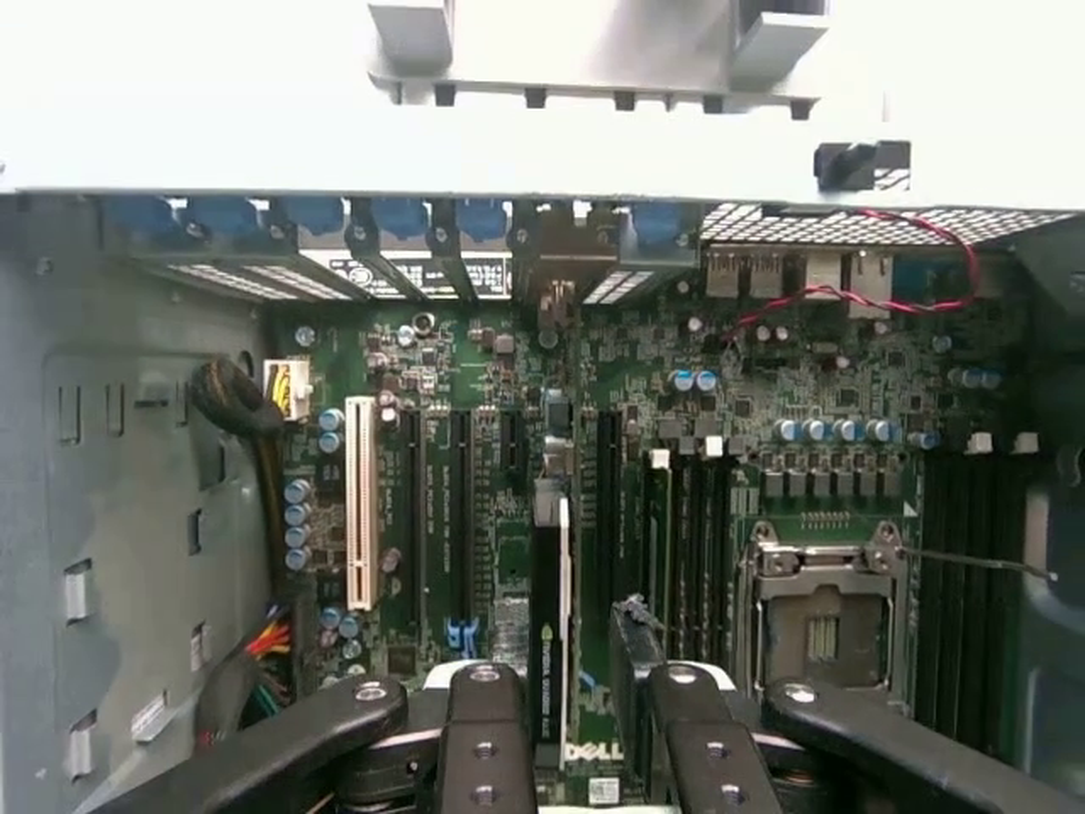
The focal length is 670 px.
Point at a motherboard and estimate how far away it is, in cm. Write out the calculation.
Pixel: (511, 479)
Opposite edges: (288, 567), (930, 500)
Size in pixels = sqrt((930 - 288)^2 + (567 - 500)^2) = 645 px
Physical size ≈ 27.6 cm
Depth = focal length * physical size / size in pixels = 670 * 27.6 / 645 = 28.7 cm
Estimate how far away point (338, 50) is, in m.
0.29
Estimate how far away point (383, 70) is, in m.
0.29
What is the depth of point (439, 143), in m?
0.13
